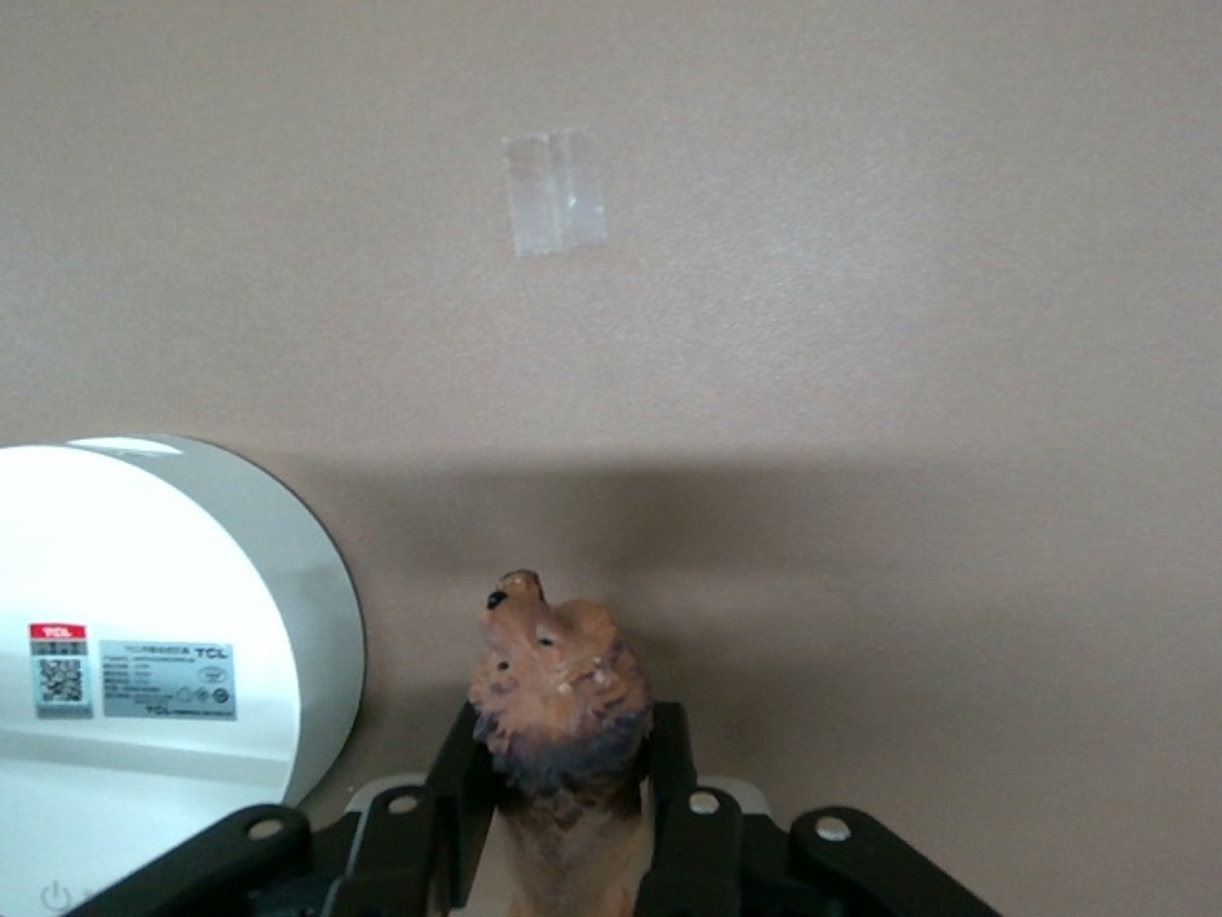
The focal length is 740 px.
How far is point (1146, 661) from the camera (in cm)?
18.8
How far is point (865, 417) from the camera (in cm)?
18.6
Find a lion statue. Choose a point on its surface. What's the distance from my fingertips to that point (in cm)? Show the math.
Where the fingertips would meet: at (570, 746), depth: about 16.4 cm
Lion statue: at (556, 717), depth: about 13.0 cm
Ahead = object depth - fingertip depth = 13.0 - 16.4 = -3.4 cm
Right of the fingertips: about 0.0 cm
Down from the fingertips: about -1.8 cm
Distance = sqrt(ahead^2 + right^2 + down^2) = sqrt((-3.4)^2 + 0.0^2 + (-1.8)^2) = 3.8 cm
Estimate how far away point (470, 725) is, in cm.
14.9
